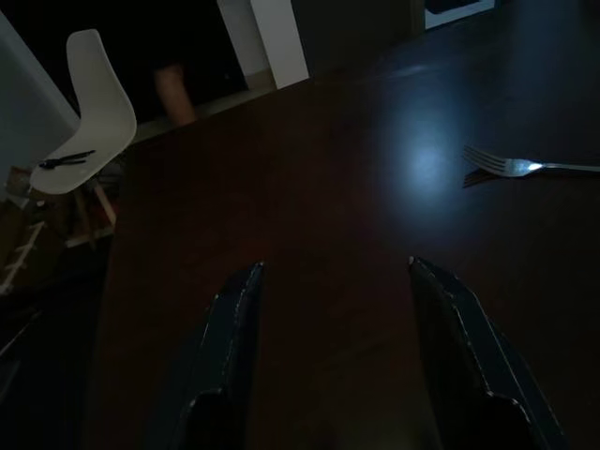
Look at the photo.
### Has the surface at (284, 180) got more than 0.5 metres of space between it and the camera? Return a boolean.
false

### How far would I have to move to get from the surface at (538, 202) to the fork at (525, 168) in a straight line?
~0.036 metres

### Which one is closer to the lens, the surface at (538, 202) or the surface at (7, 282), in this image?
the surface at (538, 202)

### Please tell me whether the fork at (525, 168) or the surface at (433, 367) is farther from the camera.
the fork at (525, 168)

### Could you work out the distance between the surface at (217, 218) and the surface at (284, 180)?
~0.074 metres

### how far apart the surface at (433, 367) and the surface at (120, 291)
~0.302 metres

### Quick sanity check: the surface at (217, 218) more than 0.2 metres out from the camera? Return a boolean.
true

